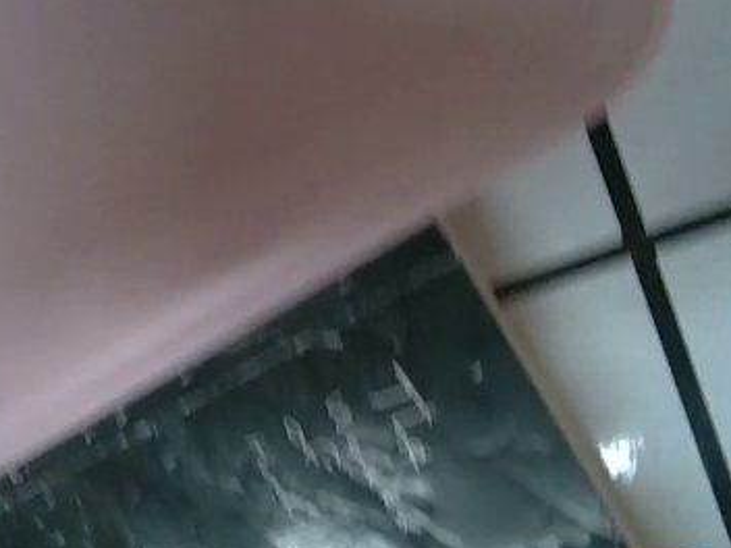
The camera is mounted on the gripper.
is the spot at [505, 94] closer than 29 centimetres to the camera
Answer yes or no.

yes

